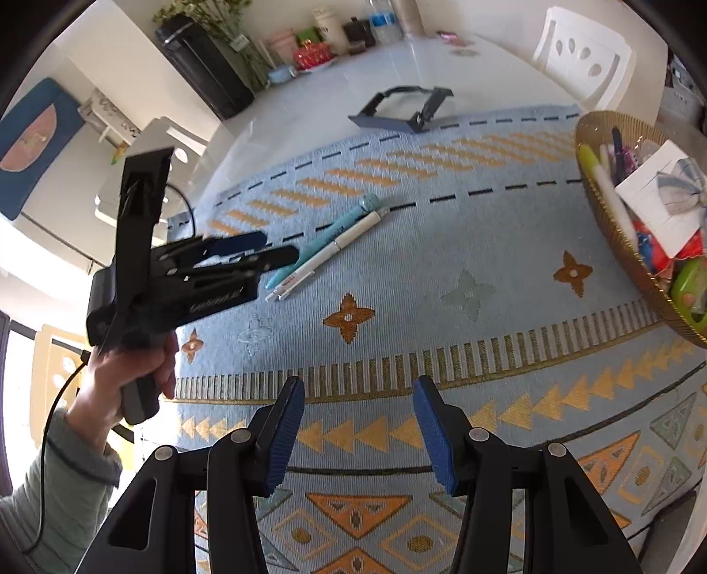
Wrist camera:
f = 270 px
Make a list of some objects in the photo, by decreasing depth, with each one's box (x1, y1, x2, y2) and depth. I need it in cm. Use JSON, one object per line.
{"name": "white chair", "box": [95, 117, 209, 245], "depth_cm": 45.6}
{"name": "white pen", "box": [266, 208, 389, 302], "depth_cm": 25.5}
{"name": "teal pen", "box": [266, 194, 381, 290], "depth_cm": 24.8}

